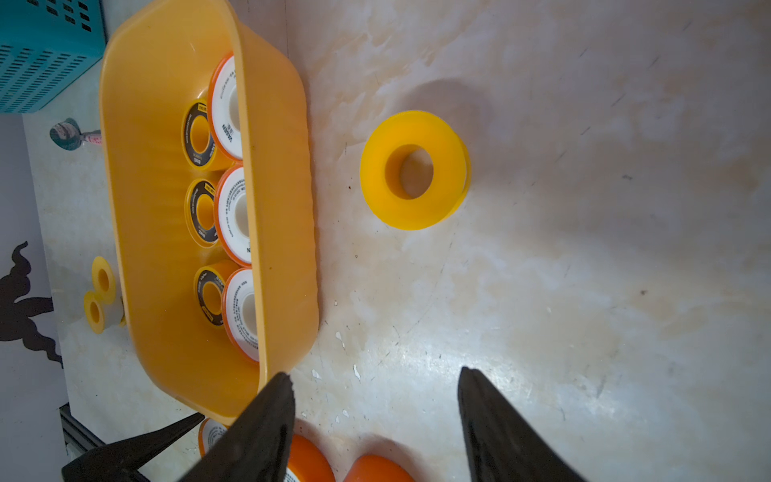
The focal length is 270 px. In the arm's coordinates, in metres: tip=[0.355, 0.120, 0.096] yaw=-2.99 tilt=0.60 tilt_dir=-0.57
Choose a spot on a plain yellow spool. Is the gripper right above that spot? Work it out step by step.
Plain yellow spool: pixel (412, 168)
Spot straight below the gripper: (441, 310)
Offset right in the image ≈ -0.019 m
Offset up in the image ≈ 0.083 m
Image right, in the arm's axes = (cos(yaw), sin(yaw)) = (cos(-2.99), sin(-2.99)) = (-0.989, -0.151)
Image up, in the arm's axes = (-sin(yaw), cos(yaw)) = (0.151, -0.989)
Move = offset right × image right + offset up × image up = -0.019 × (-0.989, -0.151) + 0.083 × (0.151, -0.989) = (0.031, -0.079) m
Target = tip + move = (0.355, 0.120) + (0.031, -0.079) = (0.386, 0.041) m
Length of the move = √(0.031² + (-0.079)²) = 0.085 m
Lined up (within 0.02 m)? 0.085 ≥ 0.02, so no
